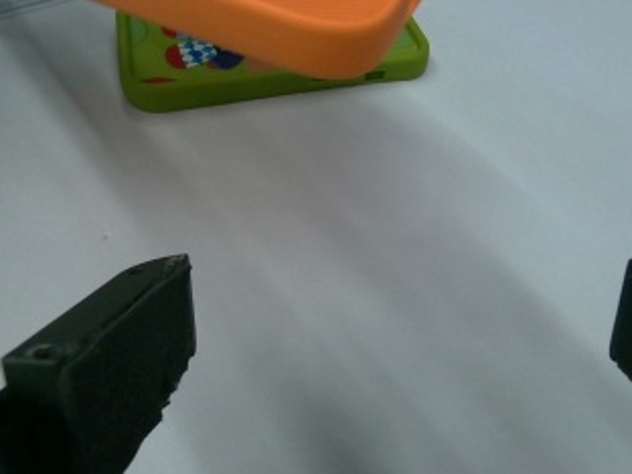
How far is point (262, 367) from where the picture was taken?
14.8 cm
Which has the larger distance to the camera, point (321, 452) or point (120, 47)?
point (120, 47)
what is distance of point (377, 327) to the camera
15.6 cm
